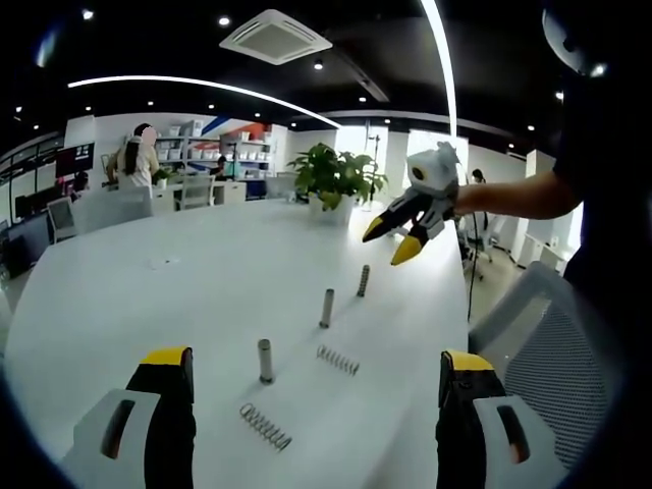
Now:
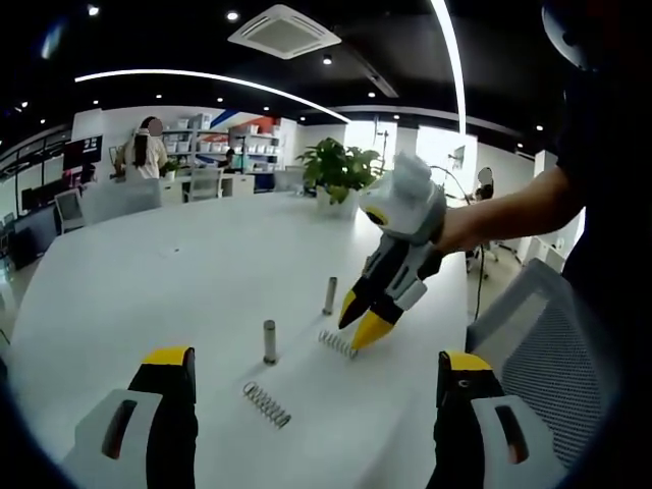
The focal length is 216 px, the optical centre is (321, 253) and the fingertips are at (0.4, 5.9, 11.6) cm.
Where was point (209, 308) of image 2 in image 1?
[202, 322]
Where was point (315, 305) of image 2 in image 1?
[311, 317]
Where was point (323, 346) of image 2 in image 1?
[321, 362]
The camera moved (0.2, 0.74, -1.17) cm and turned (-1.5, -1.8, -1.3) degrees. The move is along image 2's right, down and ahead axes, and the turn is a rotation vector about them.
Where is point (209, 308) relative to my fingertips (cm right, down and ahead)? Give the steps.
Same point in image 1: (202, 322)
Lens distortion: too large to triangulate
Depth ≈ 27.8 cm
Right of the camera ≈ -16.3 cm
Down from the camera ≈ 7.9 cm
From the fingertips = (right, down, depth) − fingertips = (-16.3, 7.9, 27.8) − (0.4, 5.9, 11.6) = (-16.7, 2.0, 16.2) cm
Between the fingers? no
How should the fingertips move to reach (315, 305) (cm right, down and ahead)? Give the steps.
Same point in image 1: (311, 317)
Lens distortion: small
Without the rotation = (311, 317) rotated by (1.5, 1.8, 1.3) degrees = (316, 311)
Disparity in y = 311 − 305 = 6 px, too small to triangulate
Depth ≈ 32.5 cm
Right of the camera = (x − centre x) × depth ÷ focal length = (315 − 321) × 32.5 ÷ 216 = -0.9 cm
Down from the camera = (y − centre y) × depth ÷ focal length = (305 − 253) × 32.5 ÷ 216 = 7.8 cm
From the fingertips = (right, down, depth) − fingertips = (-0.9, 7.8, 32.5) − (0.4, 5.9, 11.6) = (-1.3, 1.9, 20.9) cm
Between the fingers? no
